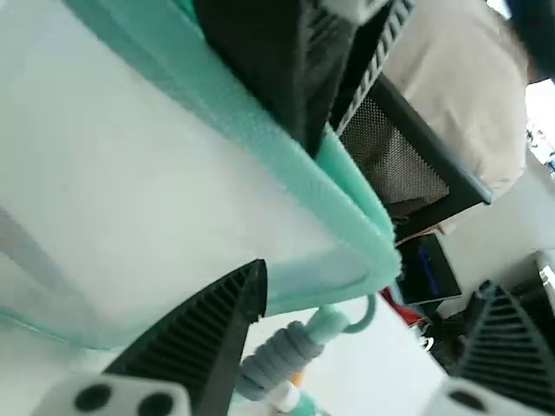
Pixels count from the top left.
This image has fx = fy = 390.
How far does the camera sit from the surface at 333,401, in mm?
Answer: 360 mm
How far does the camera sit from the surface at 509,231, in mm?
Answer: 2095 mm
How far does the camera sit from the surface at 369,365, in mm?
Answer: 426 mm
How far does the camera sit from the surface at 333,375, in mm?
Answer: 378 mm
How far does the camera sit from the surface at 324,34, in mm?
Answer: 84 mm
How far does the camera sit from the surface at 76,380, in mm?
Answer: 72 mm
